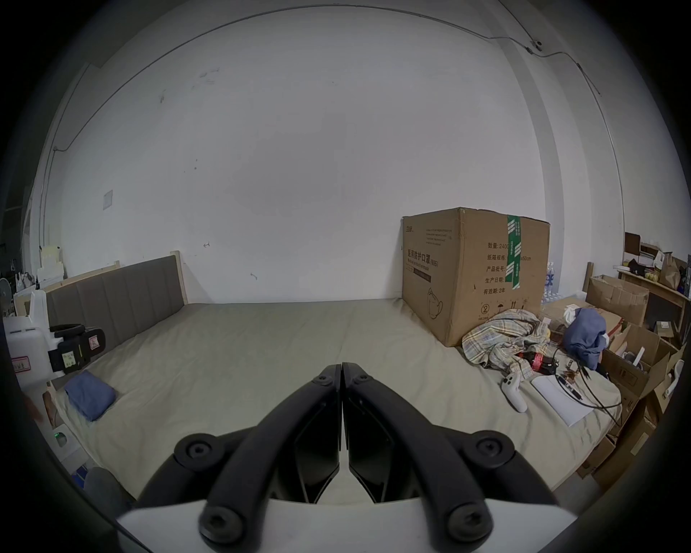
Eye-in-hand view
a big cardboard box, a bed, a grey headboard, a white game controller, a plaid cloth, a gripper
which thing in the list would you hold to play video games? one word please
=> controller
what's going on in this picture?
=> a black gripper points toward a bed with a beige sheet, with a big cardboard box and some clutter on its right side against a plain white wall.
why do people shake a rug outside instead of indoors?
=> so the dust and crumbs don't end up back on the floor inside.
Compare the depth of the spot at x=362, y=139 and the spot at x=455, y=358; which is closer to the camera? Use a full sentence.
=> In this photo, of the spot at x=362, y=139 and the spot at x=455, y=358, the one closer to the camera is the spot at x=455, y=358.
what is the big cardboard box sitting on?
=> on the bed
